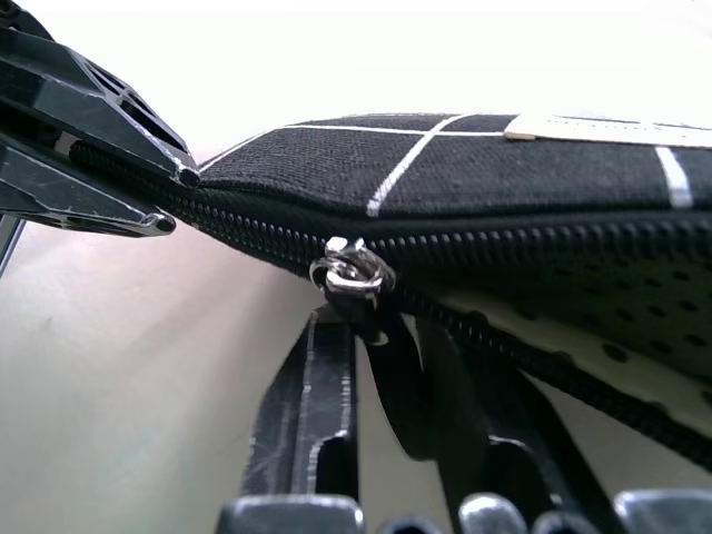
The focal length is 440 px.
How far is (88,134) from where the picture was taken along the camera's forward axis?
0.291 ft

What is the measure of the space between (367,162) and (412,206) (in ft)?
0.06

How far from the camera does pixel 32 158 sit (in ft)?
0.31

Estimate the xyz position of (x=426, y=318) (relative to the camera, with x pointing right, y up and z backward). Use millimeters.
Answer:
(13, -9, -74)

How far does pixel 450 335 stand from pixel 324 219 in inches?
1.12

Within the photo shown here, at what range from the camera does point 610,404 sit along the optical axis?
0.211ft

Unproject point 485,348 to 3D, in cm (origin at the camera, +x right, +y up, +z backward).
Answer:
(2.1, -1.3, -6.9)

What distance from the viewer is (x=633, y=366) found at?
0.06 meters

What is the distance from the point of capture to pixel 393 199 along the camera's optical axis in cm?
6.7

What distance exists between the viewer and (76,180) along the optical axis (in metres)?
0.10

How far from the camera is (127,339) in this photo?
15.8cm

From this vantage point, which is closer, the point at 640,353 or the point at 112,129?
the point at 640,353

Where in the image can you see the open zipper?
[523,250]

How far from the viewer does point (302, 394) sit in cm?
6.3

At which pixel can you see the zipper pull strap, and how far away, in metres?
(384,356), 0.079 metres

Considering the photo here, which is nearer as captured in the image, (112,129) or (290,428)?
(290,428)

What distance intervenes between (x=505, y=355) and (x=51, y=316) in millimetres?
178
